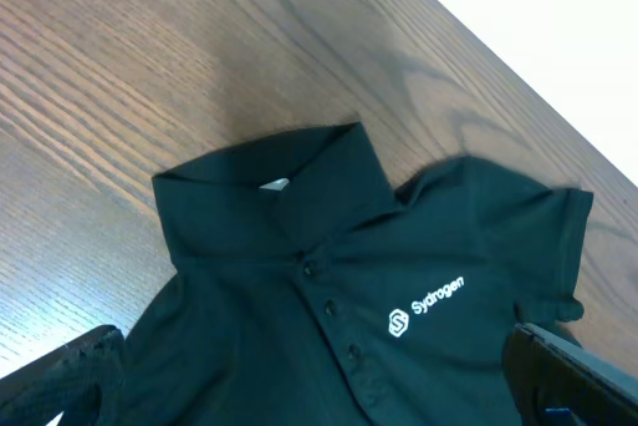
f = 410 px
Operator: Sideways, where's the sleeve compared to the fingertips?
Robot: The left/right displacement of the sleeve relative to the tool tip is 230 mm right.
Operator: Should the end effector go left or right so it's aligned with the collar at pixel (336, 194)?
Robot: With the gripper as reference, the collar sits to the right.
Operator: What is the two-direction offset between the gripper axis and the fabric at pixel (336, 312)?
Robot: To line the gripper up with the fabric at pixel (336, 312) in its own frame, it should move 17 mm right and 165 mm down.
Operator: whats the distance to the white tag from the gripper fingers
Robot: Measured from the fingertips, the white tag is 261 mm away.
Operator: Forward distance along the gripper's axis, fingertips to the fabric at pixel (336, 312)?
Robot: The fingertips would draw level with the fabric at pixel (336, 312) after a forward move of 200 mm.
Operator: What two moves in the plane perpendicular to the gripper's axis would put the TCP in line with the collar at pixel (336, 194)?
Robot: The sideways and vertical offset from the gripper's axis to the collar at pixel (336, 194) is 18 mm right and 79 mm down.
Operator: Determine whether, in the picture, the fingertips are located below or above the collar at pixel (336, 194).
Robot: In the picture, the fingertips are below the collar at pixel (336, 194).
